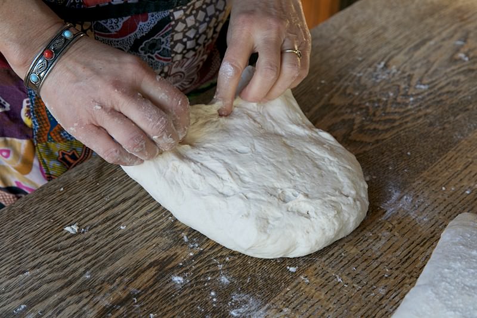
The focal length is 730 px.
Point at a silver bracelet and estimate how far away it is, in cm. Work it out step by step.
Pixel: (50, 56)
Edge pixels: (27, 86), (73, 27)
Span in the image = sqrt((73 - 27)^2 + (86 - 27)^2) = 75 px
Real span: about 6.9 cm
Depth = focal length * real span / span in the image = 730 * 6.9 / 75 = 67.2 cm
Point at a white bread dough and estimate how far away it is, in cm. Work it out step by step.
Pixel: (259, 179)
Edge pixels: (123, 167), (366, 197)
Span in the image = sqrt((366 - 123)^2 + (197 - 167)^2) = 245 px
Real span: about 23.9 cm
Depth = focal length * real span / span in the image = 730 * 23.9 / 245 = 71.2 cm
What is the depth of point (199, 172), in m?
0.709
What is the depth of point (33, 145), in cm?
82.4
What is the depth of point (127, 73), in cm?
66.1
